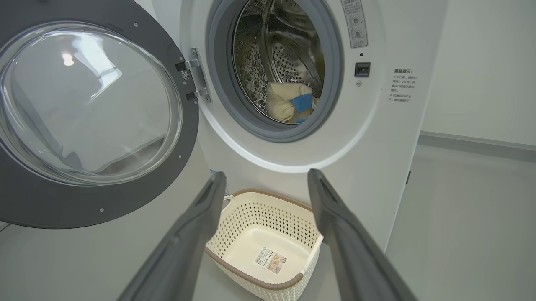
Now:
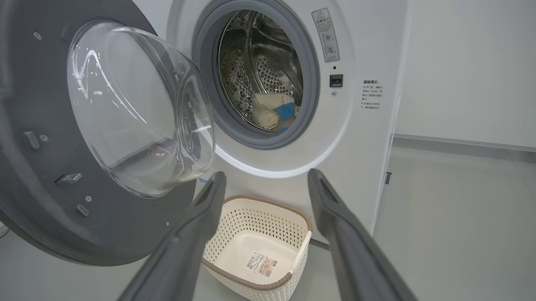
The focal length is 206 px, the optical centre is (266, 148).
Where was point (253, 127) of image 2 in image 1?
[268, 119]
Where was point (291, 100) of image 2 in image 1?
[309, 91]
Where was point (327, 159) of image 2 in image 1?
[347, 154]
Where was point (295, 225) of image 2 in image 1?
[307, 222]
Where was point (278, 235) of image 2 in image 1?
[288, 232]
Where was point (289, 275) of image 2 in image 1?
[300, 275]
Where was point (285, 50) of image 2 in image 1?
[304, 38]
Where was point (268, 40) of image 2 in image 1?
[286, 27]
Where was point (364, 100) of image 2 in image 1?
[393, 92]
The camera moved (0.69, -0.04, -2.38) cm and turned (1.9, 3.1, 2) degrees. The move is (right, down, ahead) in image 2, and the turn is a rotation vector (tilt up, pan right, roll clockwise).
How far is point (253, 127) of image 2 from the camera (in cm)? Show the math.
Match in image 1: (268, 119)
Lens distortion: small
Without the rotation = (268, 119) rotated by (-1.9, -3.1, -2) degrees = (256, 126)
Parallax in x = 256 − 253 = 3 px, too small to triangulate
Depth by eye ≈ 58.6 cm
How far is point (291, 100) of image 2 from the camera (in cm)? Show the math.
Match in image 1: (309, 91)
Lens distortion: small
Without the rotation = (309, 91) rotated by (-1.9, -3.1, -2) degrees = (295, 98)
Parallax in x = 295 − 291 = 4 px, too small to triangulate
Depth by eye ≈ 56.8 cm
